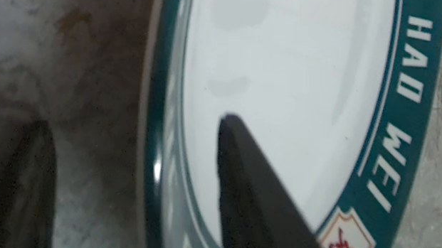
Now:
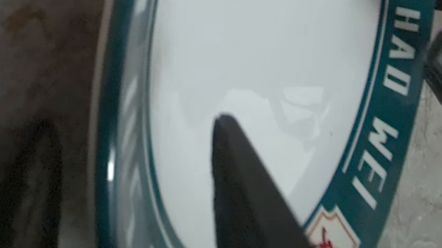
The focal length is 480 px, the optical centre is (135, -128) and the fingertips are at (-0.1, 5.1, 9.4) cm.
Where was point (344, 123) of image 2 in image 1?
[358, 127]
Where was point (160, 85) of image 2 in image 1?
[192, 83]
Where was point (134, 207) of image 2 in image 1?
[172, 194]
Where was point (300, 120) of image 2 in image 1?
[317, 122]
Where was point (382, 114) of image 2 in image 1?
[395, 120]
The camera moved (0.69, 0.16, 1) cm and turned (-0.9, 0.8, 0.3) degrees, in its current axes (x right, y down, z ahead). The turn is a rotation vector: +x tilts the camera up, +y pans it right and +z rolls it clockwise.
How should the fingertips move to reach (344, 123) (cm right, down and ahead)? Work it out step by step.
In image 1: (358, 127)
Lens distortion: small
Corrected for the turn = (358, 127) rotated by (0.9, -0.8, -0.3) degrees = (349, 115)
Disparity in y = 115 - 123 = -8 px, too small to triangulate
Depth ≈ 18.6 cm
Right of the camera ≈ 8.1 cm
Down from the camera ≈ 9.1 cm
Offset = (right, down, depth) - fingertips = (8.1, 9.1, 18.6) - (-0.1, 5.1, 9.4) = (8.2, 4.0, 9.2) cm
Would the fingertips close on that exact spot? no
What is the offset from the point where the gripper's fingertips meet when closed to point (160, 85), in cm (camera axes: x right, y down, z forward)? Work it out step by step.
In image 1: (192, 83)
Lens distortion: small
Corrected for the turn = (192, 83) rotated by (0.9, -0.8, -0.3) degrees = (186, 73)
Disparity in x = 186 - 160 = 26 px
Pixels from centre = 186 - 135 = 51 px
Depth = (focal length · move right - pixels from centre · move ahead) / disparity = (480 · 0.69 - 51 · 1) / 26 = (331.2 - 51) / 26 = 280.2 / 26 = 10.8 cm
Right of the camera ≈ 0.6 cm
Down from the camera ≈ 4.5 cm
Offset = (right, down, depth) - fingertips = (0.6, 4.5, 10.8) - (-0.1, 5.1, 9.4) = (0.7, -0.6, 1.4) cm
Would the fingertips close on that exact spot? no
